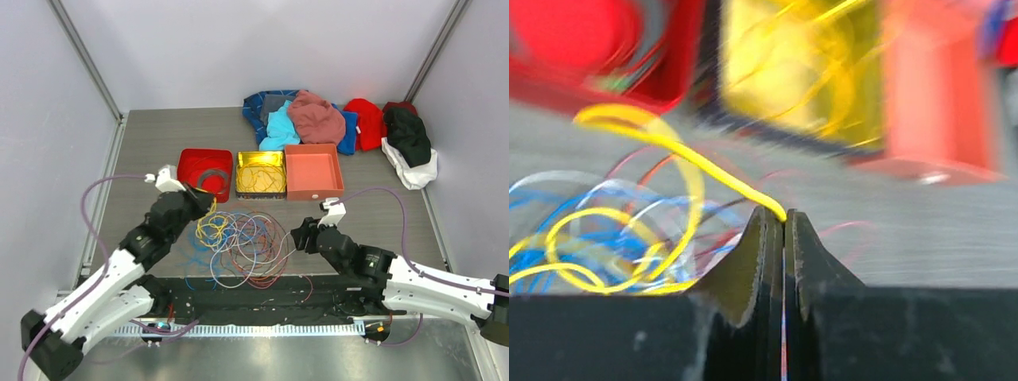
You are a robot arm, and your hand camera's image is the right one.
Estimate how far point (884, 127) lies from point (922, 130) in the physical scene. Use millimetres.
The segment joining point (922, 130) and point (884, 127) has a length of 150 millimetres.
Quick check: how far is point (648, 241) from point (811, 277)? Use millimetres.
Point (648, 241) and point (811, 277) are 246 millimetres apart.
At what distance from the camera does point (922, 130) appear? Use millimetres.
Seen from the camera, point (922, 130) lies at a depth of 527 millimetres.
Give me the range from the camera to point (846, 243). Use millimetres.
Relative to the camera, point (846, 243) sits at a depth of 431 millimetres.
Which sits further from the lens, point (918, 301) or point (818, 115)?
Ranking point (818, 115) and point (918, 301) by depth, the farther comes out as point (818, 115).
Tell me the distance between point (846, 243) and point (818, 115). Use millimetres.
The estimated distance from point (818, 115) to point (846, 243) is 122 millimetres.
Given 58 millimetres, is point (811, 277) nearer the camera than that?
No
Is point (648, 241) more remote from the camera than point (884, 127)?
No
